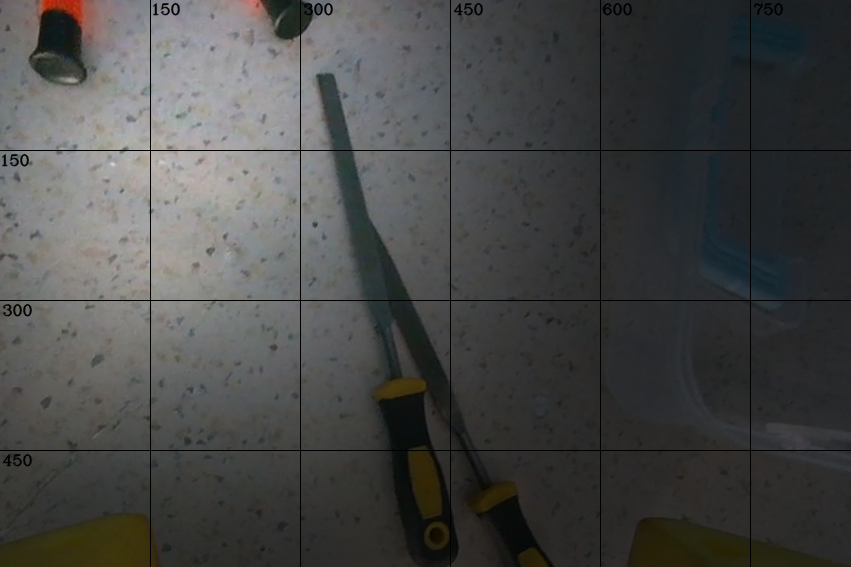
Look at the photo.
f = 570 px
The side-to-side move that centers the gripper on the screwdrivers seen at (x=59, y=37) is 10 centimetres to the left.
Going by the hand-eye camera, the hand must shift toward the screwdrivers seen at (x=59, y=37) up.
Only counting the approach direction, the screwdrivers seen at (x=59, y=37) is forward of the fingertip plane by 13 centimetres.
